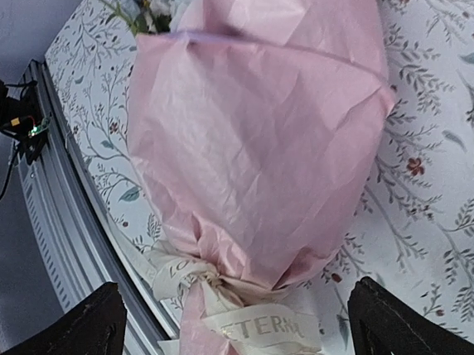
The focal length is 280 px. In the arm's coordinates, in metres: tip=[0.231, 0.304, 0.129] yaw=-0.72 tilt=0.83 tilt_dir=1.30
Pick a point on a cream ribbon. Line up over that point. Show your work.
Cream ribbon: at (268, 328)
Spot straight below the gripper: (276, 279)
Offset right in the picture ≈ -0.003 m
Offset up in the picture ≈ -0.024 m
Picture right, in the arm's axes = (cos(yaw), sin(yaw)) = (cos(-0.72), sin(-0.72)) = (0.752, -0.659)
Picture up, in the arm's axes = (-sin(yaw), cos(yaw)) = (0.659, 0.752)
Move = offset right × picture right + offset up × picture up = -0.003 × (0.752, -0.659) + (-0.024) × (0.659, 0.752) = (-0.018, -0.016) m
Target = tip + move = (0.231, 0.304) + (-0.018, -0.016) = (0.213, 0.288) m
Length of the move = √((-0.018)² + (-0.016)²) = 0.024 m
Lined up before the move (within 0.02 m)? 0.024 ≥ 0.02, so no
